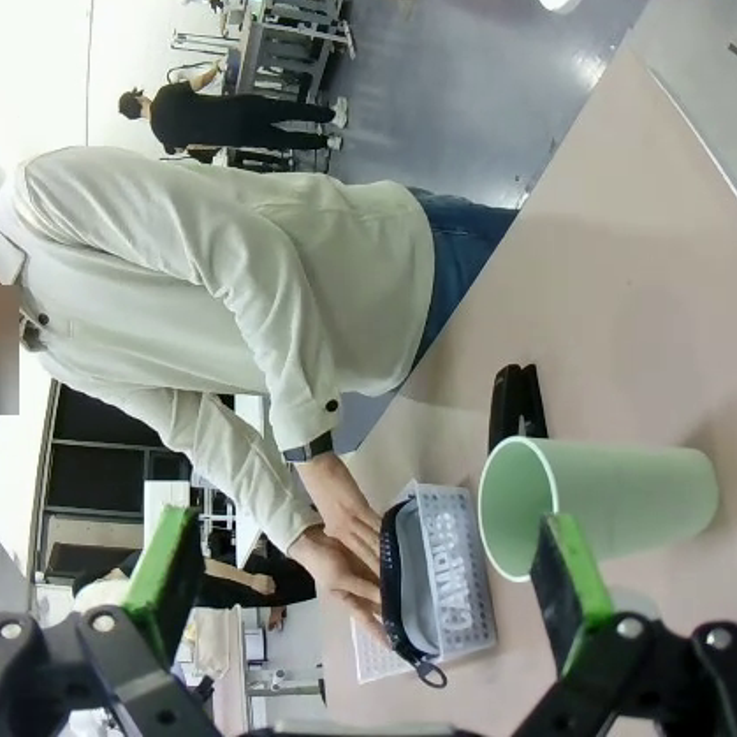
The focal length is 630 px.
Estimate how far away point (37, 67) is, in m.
4.27
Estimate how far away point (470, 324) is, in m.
0.76
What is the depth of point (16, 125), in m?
4.57
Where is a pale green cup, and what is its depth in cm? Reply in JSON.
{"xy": [593, 505], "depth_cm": 32.8}
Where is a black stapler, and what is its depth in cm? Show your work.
Position in the image: (518, 403)
Edge pixels: (490, 409), (541, 400)
Span in pixels = sqrt((541 - 490)^2 + (409 - 400)^2) = 52 px
Actual span: about 5.1 cm
Depth = focal length * actual span / span in pixels = 630 * 5.1 / 52 = 61.8 cm
